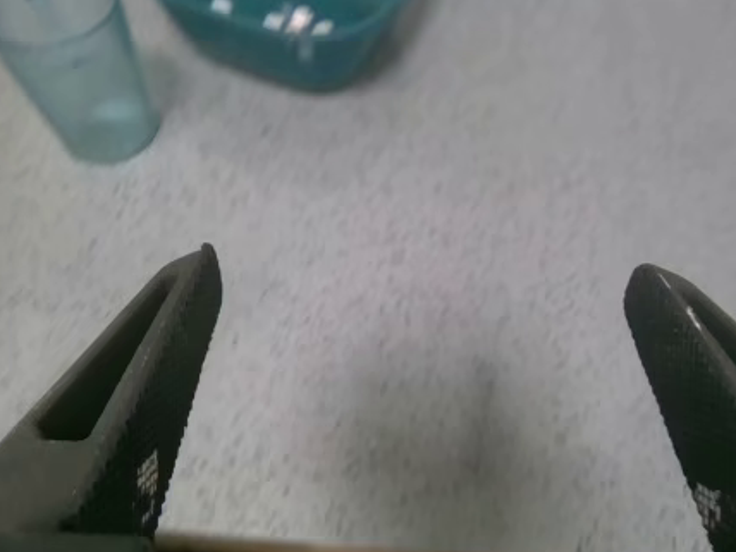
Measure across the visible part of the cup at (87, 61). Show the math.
True span ≈ 7.4 cm
Opposite edges: (19, 84), (134, 47)
Span in the image = √((134 - 19)² + (84 - 47)²) = 121 px
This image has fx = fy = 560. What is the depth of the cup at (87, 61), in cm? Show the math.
Distance = focal length × true span / span in the image = 560 × 7.4 / 121 = 34.2 cm
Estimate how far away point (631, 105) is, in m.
0.475
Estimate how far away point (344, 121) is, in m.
0.449
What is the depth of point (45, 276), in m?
0.371
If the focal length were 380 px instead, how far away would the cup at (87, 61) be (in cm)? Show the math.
Distance = focal length × true span / span in the image = 380 × 7.4 / 121 = 23.2 cm
